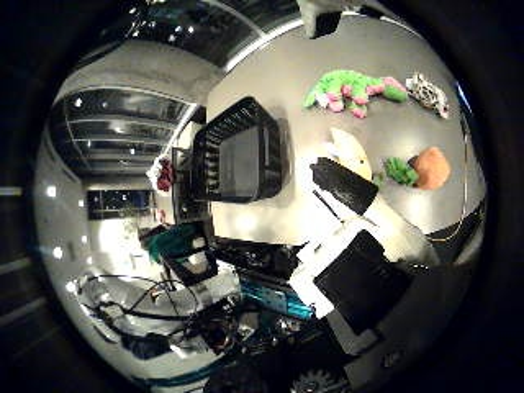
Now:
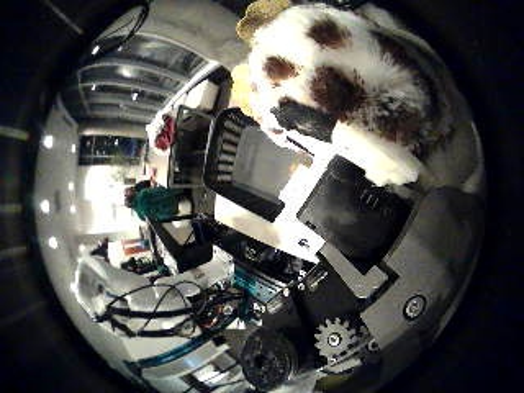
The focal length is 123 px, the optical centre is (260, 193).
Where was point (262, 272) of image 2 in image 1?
[265, 274]
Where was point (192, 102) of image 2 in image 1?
[183, 144]
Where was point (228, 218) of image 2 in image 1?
[226, 230]
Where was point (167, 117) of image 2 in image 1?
[164, 160]
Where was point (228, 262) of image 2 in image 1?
[232, 274]
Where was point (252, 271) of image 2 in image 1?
[256, 275]
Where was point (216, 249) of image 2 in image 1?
[220, 263]
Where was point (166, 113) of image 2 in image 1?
[162, 158]
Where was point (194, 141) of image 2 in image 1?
[194, 180]
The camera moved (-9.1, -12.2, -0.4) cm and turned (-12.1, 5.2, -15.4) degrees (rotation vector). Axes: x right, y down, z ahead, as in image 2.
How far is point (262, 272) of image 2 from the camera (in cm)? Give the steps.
Match in image 1: (265, 274)
Lens distortion: too large to triangulate
Depth by eye ≈ 42.1 cm
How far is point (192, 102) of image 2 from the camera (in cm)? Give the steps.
Match in image 1: (183, 144)
Lens distortion: too large to triangulate
Depth by eye ≈ 149.7 cm
